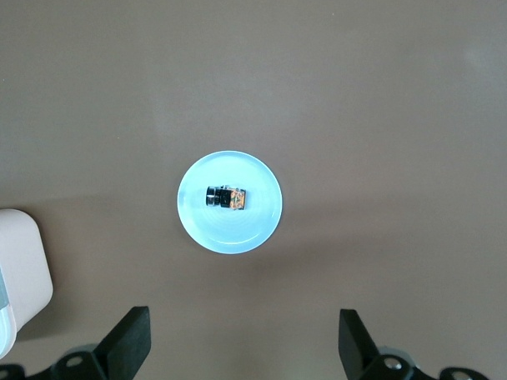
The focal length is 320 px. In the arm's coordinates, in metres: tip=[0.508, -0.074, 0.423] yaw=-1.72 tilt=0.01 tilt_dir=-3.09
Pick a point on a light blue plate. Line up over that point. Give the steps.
Light blue plate: at (225, 231)
Where the gripper would land: (260, 203)
Offset right in the picture ~ -0.064 m
Offset up in the picture ~ -0.050 m
Picture right, in the arm's axes = (cos(yaw), sin(yaw)) = (cos(-1.72), sin(-1.72)) = (-0.149, -0.989)
Picture up, in the arm's axes = (-sin(yaw), cos(yaw)) = (0.989, -0.149)
Move = offset right * picture right + offset up * picture up = -0.064 * (-0.149, -0.989) + (-0.050) * (0.989, -0.149) = (-0.040, 0.071) m
Goal = tip + move = (0.508, -0.074) + (-0.040, 0.071) = (0.468, -0.003) m
Distance to move = sqrt((-0.040)**2 + 0.071**2) = 0.081 m
Lined up before the move (within 0.02 m)? 0.081 >= 0.02, so no
